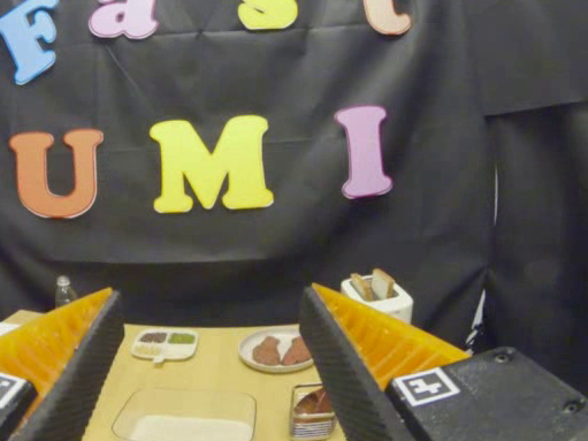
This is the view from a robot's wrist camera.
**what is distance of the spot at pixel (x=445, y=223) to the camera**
117.2 cm

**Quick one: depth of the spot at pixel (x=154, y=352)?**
78.3 cm

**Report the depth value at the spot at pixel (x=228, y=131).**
104.0 cm

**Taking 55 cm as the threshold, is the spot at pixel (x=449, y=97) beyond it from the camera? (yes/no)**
Yes

